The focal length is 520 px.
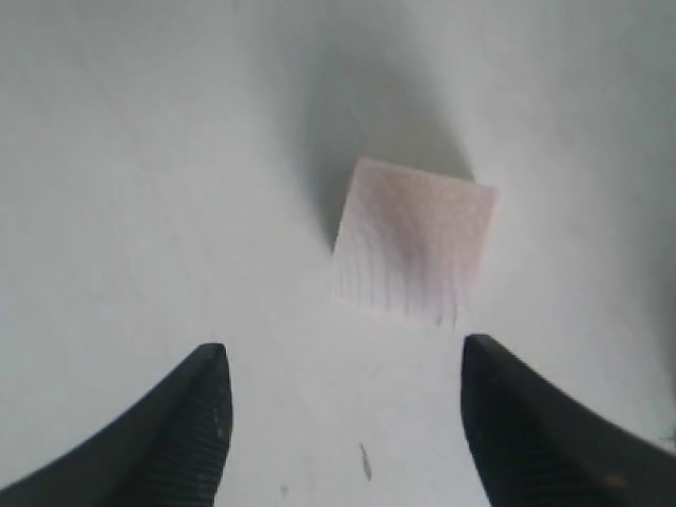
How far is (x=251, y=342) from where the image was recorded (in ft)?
0.632

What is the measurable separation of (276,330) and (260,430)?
39 mm

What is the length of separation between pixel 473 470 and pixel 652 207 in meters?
0.110

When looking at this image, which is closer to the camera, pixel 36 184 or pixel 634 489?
pixel 634 489

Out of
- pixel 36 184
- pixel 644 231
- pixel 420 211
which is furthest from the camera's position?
pixel 36 184

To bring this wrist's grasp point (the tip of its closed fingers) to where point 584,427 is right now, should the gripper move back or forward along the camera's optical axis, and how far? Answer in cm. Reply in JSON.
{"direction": "back", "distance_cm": 4.2}

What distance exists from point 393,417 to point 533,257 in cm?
7.6

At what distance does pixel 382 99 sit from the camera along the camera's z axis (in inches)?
7.05

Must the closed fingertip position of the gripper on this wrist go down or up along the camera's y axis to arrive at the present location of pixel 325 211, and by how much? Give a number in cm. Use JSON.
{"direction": "up", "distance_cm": 4.2}

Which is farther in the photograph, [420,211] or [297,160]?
[297,160]

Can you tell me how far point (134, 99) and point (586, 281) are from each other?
0.171 meters

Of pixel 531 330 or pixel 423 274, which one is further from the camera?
pixel 531 330

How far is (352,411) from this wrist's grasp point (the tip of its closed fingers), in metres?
0.078

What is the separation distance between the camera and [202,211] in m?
0.190

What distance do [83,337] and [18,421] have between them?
0.045 meters

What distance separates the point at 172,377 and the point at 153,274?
10.3 cm

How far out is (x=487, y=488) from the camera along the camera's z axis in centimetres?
10.5

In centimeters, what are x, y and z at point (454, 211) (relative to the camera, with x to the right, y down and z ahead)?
(3.1, -0.6, 13.7)

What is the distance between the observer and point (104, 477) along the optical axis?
69 millimetres

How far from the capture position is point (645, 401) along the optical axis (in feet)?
0.594

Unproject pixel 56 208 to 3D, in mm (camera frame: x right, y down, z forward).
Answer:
(-104, -9, 196)

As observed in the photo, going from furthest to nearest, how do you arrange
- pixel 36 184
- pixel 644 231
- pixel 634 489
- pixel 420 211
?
pixel 36 184 > pixel 644 231 > pixel 420 211 > pixel 634 489

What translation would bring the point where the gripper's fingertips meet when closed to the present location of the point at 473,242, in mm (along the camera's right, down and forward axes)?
(35, -31, 17)

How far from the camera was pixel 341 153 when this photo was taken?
18.3 centimetres

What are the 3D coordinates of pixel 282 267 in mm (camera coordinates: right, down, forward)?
(-19, 12, 189)

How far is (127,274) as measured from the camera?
0.196 meters

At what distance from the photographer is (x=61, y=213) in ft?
0.643
